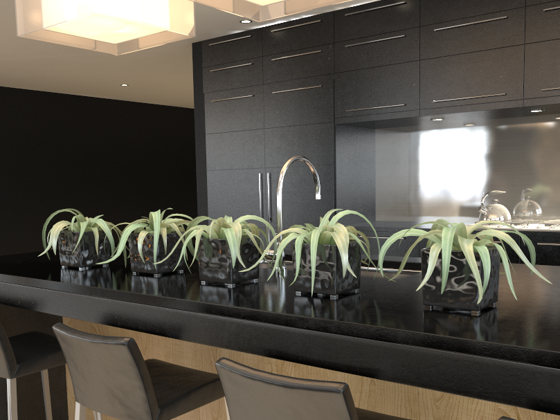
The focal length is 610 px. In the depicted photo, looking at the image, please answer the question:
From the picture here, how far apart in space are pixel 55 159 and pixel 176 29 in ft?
21.3

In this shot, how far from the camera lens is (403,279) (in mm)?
1971

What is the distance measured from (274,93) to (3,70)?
351cm

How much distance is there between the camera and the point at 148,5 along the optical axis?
2537 mm

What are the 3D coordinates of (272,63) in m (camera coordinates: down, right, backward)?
(-1.25, -0.07, -5.32)

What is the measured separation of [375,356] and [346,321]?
0.34ft

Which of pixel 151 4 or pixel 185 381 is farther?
pixel 151 4

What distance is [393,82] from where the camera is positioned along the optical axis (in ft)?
15.3

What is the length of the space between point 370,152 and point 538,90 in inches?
65.5

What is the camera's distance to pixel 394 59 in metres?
4.65

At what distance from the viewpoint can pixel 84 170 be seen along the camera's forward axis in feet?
29.4

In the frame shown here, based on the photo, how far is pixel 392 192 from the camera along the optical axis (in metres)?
5.46

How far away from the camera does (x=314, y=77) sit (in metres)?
5.09

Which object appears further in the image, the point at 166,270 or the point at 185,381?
the point at 166,270

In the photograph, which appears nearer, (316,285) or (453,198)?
(316,285)

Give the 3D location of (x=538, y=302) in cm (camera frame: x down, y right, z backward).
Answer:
(24, 66, -158)

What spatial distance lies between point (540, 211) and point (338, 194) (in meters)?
1.54

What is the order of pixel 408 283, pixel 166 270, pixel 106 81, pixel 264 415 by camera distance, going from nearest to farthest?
pixel 264 415 < pixel 408 283 < pixel 166 270 < pixel 106 81

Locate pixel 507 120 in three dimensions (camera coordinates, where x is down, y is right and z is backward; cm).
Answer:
(-69, 175, -487)

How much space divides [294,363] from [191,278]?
495 millimetres

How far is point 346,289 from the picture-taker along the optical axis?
1.73 m

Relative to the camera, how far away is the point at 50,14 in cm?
249

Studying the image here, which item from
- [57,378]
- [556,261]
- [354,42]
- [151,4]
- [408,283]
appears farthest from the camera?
[354,42]
